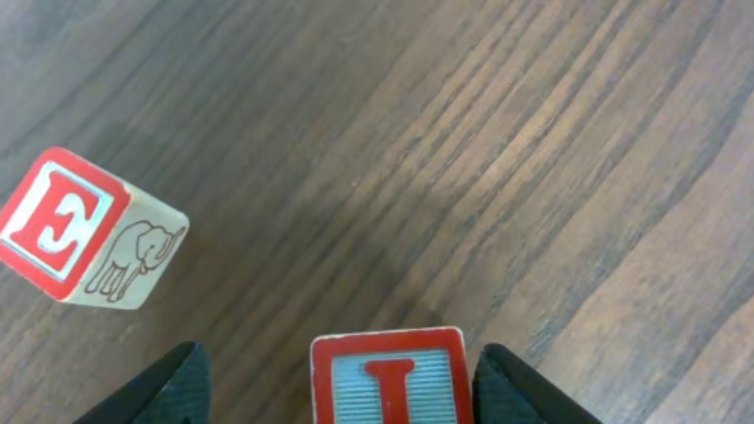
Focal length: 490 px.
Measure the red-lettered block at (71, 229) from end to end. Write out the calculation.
Actual size ≈ 4.1 cm
Endpoints: (12, 196), (157, 278)
Size in the image = √((157 − 12)² + (278 − 196)²) = 167 px
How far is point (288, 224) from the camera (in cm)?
13.7
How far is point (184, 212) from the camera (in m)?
0.143
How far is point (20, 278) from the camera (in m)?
0.147
